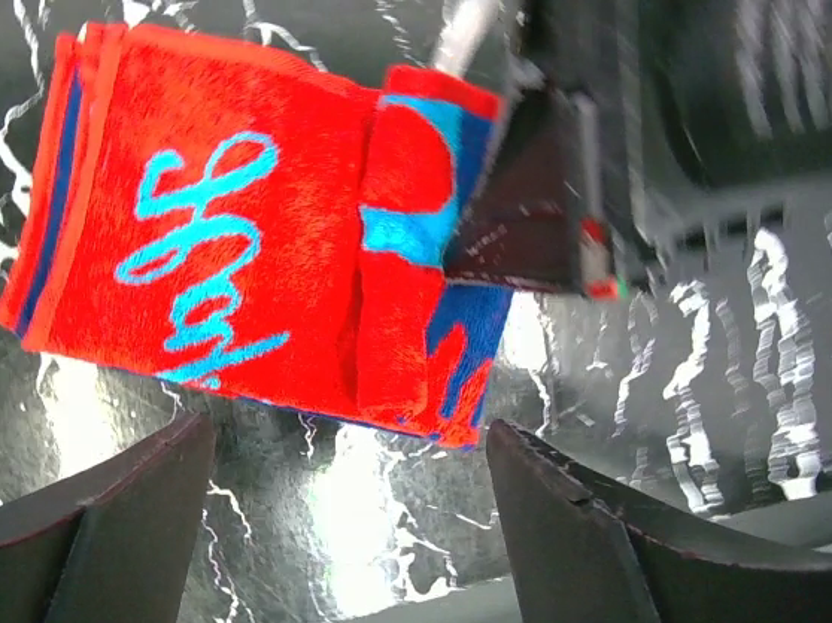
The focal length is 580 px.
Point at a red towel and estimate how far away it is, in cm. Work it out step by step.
Position in the image: (240, 222)
Opposite edges: (37, 167), (440, 258)
Size in the image = √((440 - 37)² + (258 - 167)²) = 413 px
Actual size ≈ 15.0 cm
Depth = focal length × actual size / size in the image = 580 × 15.0 / 413 = 21.1 cm
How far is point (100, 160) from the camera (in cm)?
20.8
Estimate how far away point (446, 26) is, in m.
0.26
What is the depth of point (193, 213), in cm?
21.6
